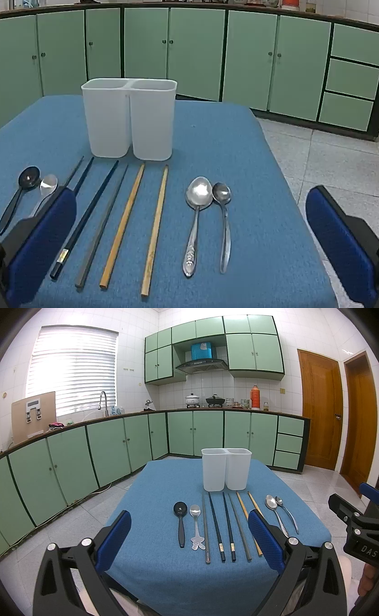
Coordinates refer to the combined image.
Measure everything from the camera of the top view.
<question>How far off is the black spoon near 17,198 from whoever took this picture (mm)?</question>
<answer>About 342 mm.</answer>
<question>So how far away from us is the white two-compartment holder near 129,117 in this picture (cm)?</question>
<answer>It's about 43.3 cm away.</answer>
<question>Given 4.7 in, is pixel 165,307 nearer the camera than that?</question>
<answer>no</answer>
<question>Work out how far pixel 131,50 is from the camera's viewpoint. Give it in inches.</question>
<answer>It's roughly 86.0 in from the lens.</answer>
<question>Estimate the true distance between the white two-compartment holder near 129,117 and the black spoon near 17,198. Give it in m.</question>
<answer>Approximately 0.216 m.</answer>
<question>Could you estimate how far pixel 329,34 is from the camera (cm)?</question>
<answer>145.2 cm or so.</answer>
